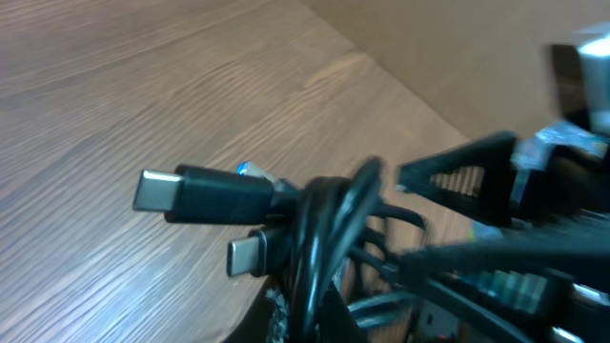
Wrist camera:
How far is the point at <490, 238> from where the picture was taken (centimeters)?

12.3 cm.

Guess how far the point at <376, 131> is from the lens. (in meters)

0.632 m.

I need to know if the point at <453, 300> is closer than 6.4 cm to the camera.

No.

